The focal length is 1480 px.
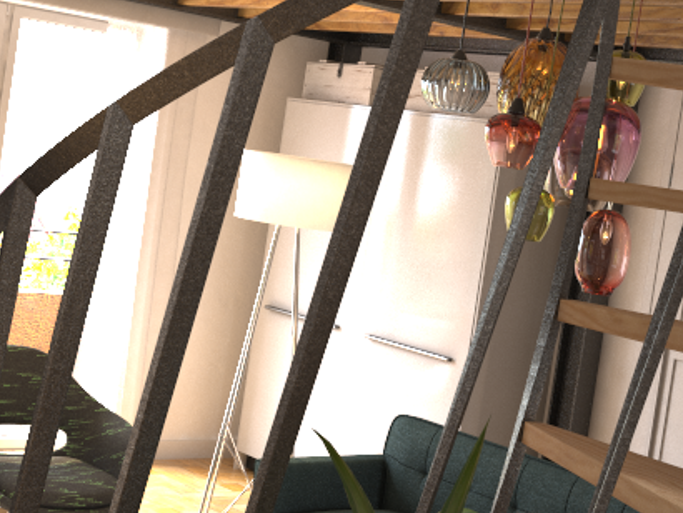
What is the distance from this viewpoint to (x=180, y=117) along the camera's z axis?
760 centimetres

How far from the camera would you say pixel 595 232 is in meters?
4.12

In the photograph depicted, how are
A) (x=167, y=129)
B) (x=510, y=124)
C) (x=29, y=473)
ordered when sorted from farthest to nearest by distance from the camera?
(x=167, y=129) > (x=510, y=124) > (x=29, y=473)

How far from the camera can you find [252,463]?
796cm

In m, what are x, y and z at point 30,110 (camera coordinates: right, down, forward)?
(-1.56, -0.73, 7.27)

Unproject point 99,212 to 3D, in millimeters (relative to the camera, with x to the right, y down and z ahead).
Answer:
(-338, -61, 2043)

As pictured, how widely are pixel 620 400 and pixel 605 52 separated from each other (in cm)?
431

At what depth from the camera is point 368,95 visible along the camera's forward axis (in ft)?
24.2

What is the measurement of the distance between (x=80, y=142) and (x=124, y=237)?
5.36 meters

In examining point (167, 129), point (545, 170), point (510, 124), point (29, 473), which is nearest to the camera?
point (545, 170)

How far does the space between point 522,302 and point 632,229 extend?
1.95 feet

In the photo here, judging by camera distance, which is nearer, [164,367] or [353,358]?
[164,367]

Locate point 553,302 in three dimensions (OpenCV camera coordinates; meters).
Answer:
(0.38, 0.08, 2.78)

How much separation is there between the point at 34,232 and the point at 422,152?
200 centimetres

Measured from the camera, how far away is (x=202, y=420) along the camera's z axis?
8.05m

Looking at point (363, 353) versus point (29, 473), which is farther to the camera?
point (363, 353)

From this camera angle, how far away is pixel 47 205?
743cm

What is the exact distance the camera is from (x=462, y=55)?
423cm

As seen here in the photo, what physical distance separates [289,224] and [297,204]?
87 mm

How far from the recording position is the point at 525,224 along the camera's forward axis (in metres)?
1.80

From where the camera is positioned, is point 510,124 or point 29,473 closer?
point 29,473

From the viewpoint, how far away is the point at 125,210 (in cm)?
739

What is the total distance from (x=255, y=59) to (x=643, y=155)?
5223 millimetres
